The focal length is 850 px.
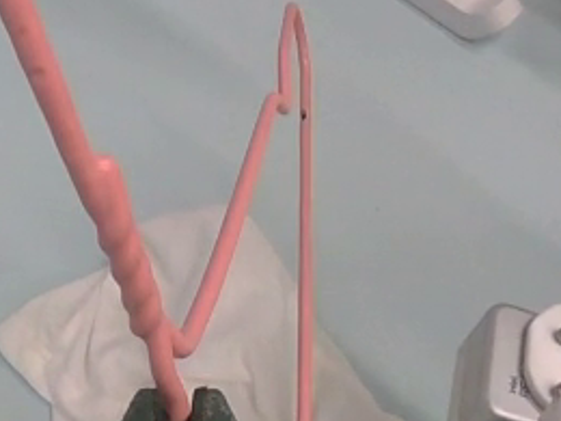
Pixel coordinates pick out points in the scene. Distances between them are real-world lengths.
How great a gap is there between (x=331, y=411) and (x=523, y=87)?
9.34 inches

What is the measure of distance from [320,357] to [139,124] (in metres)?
0.172

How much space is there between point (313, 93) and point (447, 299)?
0.145 metres

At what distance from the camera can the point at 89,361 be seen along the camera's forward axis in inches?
16.40

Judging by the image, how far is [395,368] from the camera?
435 mm

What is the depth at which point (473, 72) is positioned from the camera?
53.3 centimetres

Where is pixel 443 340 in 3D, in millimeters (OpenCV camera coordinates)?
(84, 68, 446)

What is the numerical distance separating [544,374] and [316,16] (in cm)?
35.7

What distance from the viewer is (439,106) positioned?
51.8cm

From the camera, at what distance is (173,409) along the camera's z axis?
126mm

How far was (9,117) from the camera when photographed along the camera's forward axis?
1.588ft

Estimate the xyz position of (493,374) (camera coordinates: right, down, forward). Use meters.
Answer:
(0.057, 0.045, 0.233)

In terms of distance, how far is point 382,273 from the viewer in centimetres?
46.1

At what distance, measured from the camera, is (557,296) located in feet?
1.530

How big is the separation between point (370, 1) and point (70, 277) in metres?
0.259

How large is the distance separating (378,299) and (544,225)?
107 millimetres

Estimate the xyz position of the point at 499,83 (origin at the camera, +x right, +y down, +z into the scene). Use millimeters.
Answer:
(129, -74, 532)

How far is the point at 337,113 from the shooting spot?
0.508 metres
